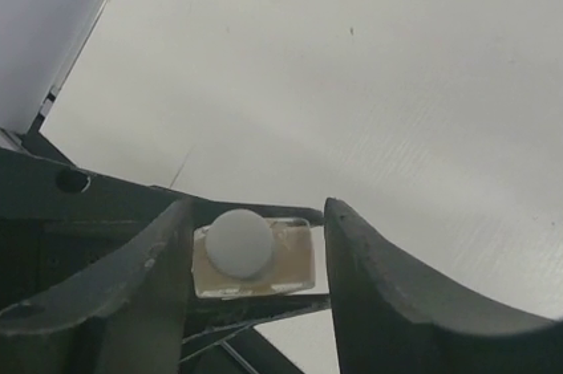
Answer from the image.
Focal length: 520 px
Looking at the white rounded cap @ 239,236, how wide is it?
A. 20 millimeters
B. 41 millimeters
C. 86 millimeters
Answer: A. 20 millimeters
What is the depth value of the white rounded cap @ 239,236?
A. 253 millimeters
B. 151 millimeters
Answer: B. 151 millimeters
